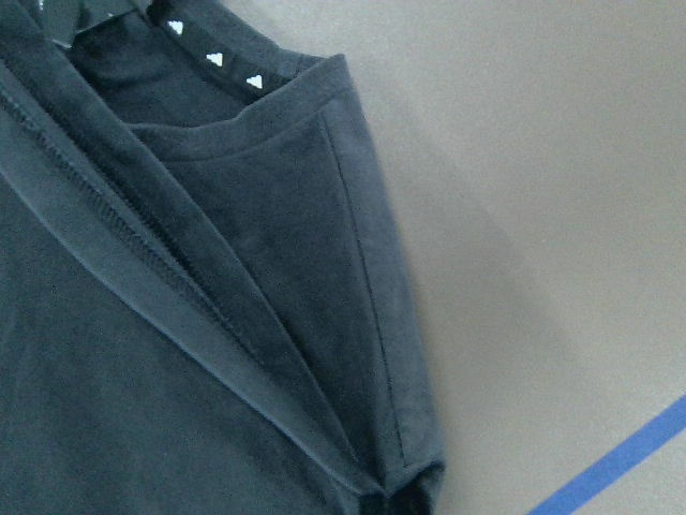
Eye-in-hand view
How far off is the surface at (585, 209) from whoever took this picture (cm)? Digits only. 19.3
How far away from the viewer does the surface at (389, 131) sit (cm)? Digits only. 20.0
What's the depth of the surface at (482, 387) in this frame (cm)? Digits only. 19.5
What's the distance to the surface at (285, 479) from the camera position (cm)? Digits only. 18.9
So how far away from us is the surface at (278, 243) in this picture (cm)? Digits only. 20.2
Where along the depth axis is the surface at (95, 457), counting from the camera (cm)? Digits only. 19.6
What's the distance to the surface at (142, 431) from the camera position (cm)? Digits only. 19.6
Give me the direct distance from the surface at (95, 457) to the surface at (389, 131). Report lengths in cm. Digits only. 17.5
